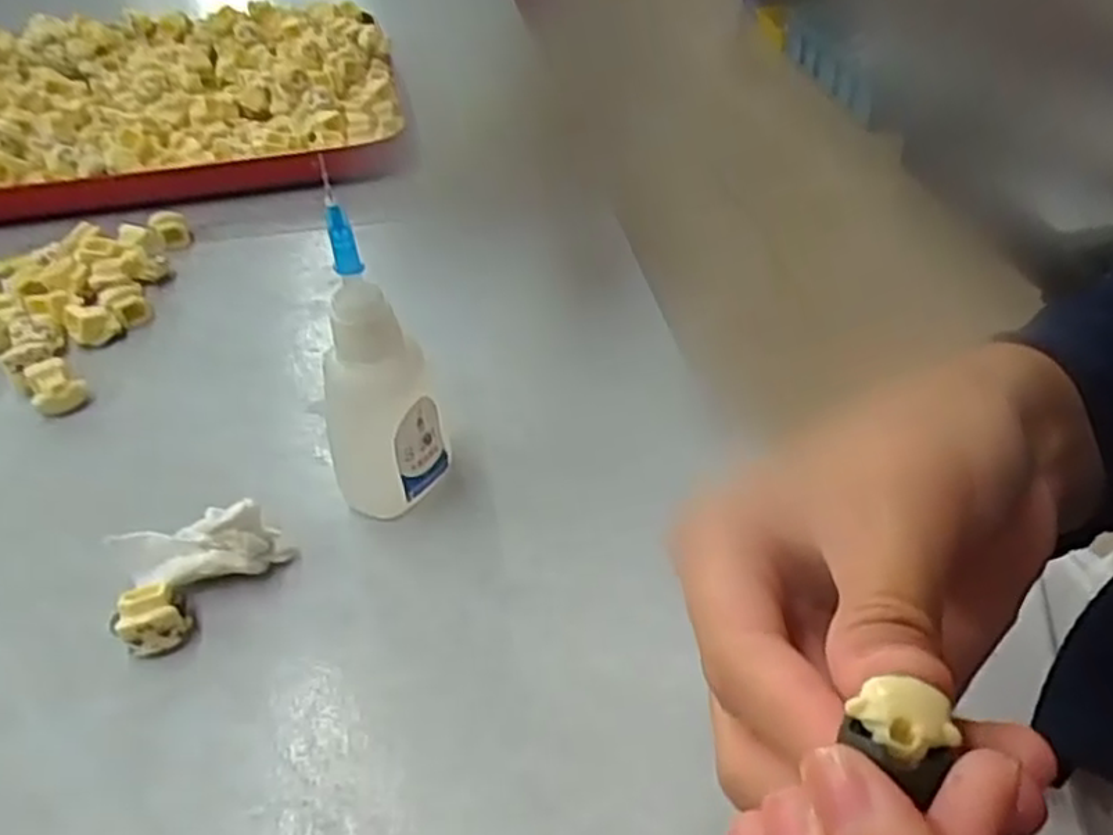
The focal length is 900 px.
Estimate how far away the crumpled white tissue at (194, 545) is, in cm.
23.6
